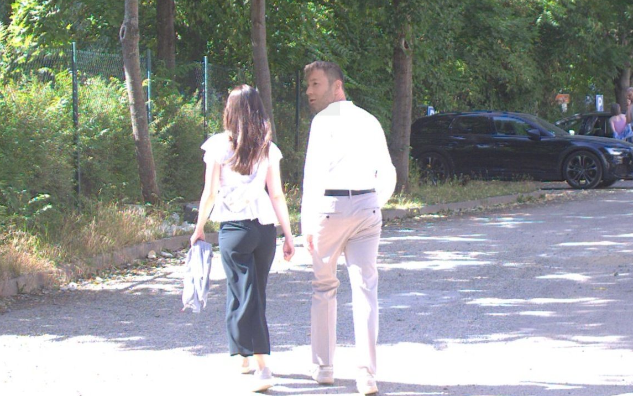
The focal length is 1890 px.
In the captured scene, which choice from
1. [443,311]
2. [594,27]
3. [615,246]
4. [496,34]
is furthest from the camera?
[594,27]

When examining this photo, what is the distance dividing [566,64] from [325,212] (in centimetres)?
3562

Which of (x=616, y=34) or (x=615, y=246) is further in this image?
(x=616, y=34)

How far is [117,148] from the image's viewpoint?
20.3 metres

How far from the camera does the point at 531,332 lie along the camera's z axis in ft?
41.9

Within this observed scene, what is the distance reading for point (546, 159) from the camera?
116 feet

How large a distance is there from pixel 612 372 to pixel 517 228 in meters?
11.6

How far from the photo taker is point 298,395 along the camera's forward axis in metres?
10.4

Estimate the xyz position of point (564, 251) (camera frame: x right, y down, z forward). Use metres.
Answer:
(2.46, 0.53, 18.81)

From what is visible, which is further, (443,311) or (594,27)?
(594,27)

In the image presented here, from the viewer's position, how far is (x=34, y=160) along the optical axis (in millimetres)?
18227

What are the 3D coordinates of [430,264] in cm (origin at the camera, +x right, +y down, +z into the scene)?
(108, 62, 1789)

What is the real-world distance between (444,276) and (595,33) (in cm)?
2816

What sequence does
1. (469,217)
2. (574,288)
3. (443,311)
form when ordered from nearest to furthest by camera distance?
1. (443,311)
2. (574,288)
3. (469,217)

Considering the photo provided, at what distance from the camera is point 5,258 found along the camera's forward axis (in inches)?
594

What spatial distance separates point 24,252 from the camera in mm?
15494

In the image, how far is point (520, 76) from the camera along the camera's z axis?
142ft

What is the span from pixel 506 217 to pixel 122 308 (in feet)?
36.4

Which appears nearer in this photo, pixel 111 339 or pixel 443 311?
pixel 111 339

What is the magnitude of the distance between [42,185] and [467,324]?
5796 millimetres

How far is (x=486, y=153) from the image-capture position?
35.8m

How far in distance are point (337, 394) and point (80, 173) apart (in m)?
9.81

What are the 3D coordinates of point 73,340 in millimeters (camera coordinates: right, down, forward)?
(-1636, 953, 12757)
